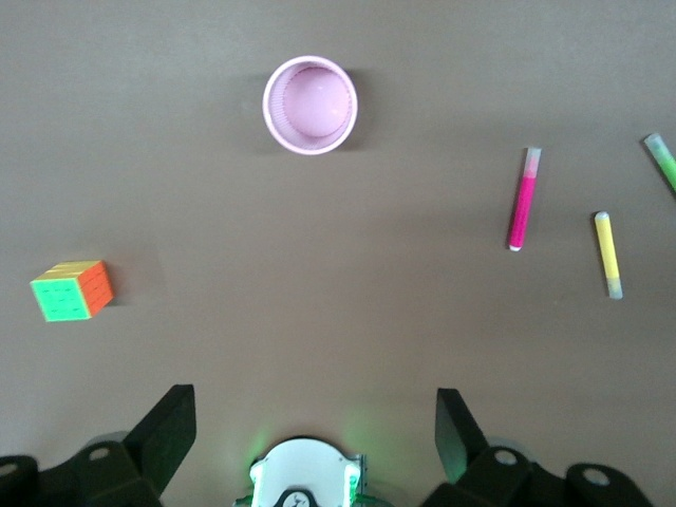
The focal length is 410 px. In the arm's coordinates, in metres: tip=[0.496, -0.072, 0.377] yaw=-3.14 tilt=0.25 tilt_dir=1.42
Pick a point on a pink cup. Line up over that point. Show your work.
Pink cup: pixel (311, 94)
Spot straight below the gripper: (343, 209)
Error right in the picture ~ -0.034 m
Error up in the picture ~ 0.137 m
Picture right, in the arm's axes = (cos(yaw), sin(yaw)) = (cos(-3.14), sin(-3.14)) = (-1.000, -0.002)
Picture up, in the arm's axes = (-sin(yaw), cos(yaw)) = (0.002, -1.000)
Move = error right * picture right + error up * picture up = -0.034 * (-1.000, -0.002) + 0.137 * (0.002, -1.000) = (0.034, -0.137) m
Target = tip + move = (0.496, -0.072) + (0.034, -0.137) = (0.530, -0.209) m
Length of the move = sqrt(0.034**2 + (-0.137)**2) = 0.141 m
Lined up before the move (within 0.02 m)? 0.141 >= 0.02, so no
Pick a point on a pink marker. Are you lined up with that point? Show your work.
Pink marker: pixel (520, 224)
Spot straight below the gripper: (343, 209)
Error right in the picture ~ 0.226 m
Error up in the picture ~ -0.022 m
Picture right, in the arm's axes = (cos(yaw), sin(yaw)) = (cos(-3.14), sin(-3.14)) = (-1.000, -0.002)
Picture up, in the arm's axes = (-sin(yaw), cos(yaw)) = (0.002, -1.000)
Move = error right * picture right + error up * picture up = 0.226 * (-1.000, -0.002) + (-0.022) * (0.002, -1.000) = (-0.226, 0.022) m
Target = tip + move = (0.496, -0.072) + (-0.226, 0.022) = (0.270, -0.050) m
Length of the move = sqrt((-0.226)**2 + 0.022**2) = 0.227 m
Lined up (within 0.02 m)? 0.227 >= 0.02, so no
